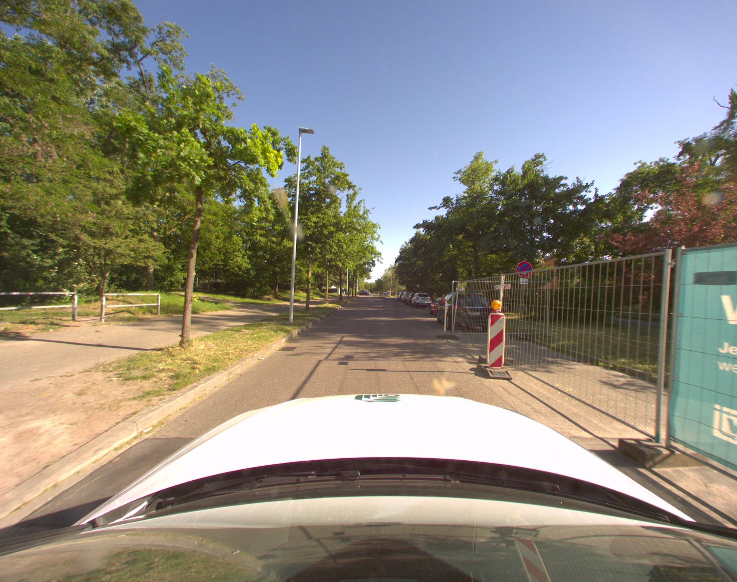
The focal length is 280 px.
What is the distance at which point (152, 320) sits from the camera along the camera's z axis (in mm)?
10869

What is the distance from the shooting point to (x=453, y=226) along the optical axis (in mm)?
18524

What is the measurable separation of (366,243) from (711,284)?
124 ft

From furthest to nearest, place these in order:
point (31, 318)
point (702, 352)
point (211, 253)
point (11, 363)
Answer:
1. point (211, 253)
2. point (31, 318)
3. point (11, 363)
4. point (702, 352)

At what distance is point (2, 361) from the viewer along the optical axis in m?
4.93

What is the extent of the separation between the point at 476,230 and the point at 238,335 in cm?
1649

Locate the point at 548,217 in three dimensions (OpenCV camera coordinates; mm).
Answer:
(10877, -4405, 17177)

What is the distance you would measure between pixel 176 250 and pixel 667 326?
3804 cm

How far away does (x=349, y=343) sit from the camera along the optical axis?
830 cm

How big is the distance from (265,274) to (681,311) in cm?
2898

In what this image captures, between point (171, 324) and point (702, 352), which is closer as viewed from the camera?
point (702, 352)

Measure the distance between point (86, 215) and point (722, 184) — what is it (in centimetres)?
2074

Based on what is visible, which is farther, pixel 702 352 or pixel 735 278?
pixel 702 352

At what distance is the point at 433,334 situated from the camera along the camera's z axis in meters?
10.3

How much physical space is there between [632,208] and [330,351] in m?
29.6

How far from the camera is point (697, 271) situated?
2.45 m

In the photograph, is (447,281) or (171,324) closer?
(171,324)

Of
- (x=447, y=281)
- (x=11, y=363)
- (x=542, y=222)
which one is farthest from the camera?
(x=447, y=281)

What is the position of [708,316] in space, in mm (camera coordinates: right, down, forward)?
(2859, 228, 2358)

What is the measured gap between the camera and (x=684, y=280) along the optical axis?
8.39ft

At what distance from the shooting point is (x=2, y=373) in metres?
4.36

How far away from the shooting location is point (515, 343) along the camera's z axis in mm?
8970

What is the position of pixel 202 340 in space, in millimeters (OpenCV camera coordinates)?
(-4476, 1311, 7229)
